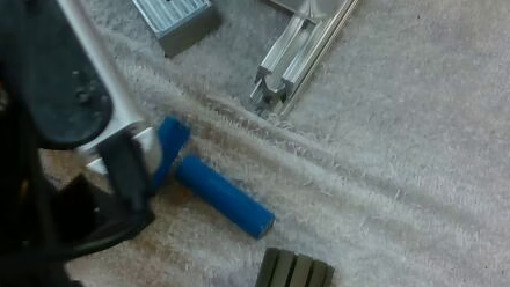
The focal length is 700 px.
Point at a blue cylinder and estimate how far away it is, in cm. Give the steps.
Location: (195, 174)
Edge pixels: (180, 163), (268, 229)
Size in pixels = √((268 - 180)² + (229 - 163)²) = 110 px
Physical size ≈ 6.8 cm
Distance from the camera = focal length · physical size / size in pixels = 700 · 6.8 / 110 = 43.3 cm
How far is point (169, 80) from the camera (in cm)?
45.0
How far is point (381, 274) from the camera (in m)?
0.408
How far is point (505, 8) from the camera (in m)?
0.444
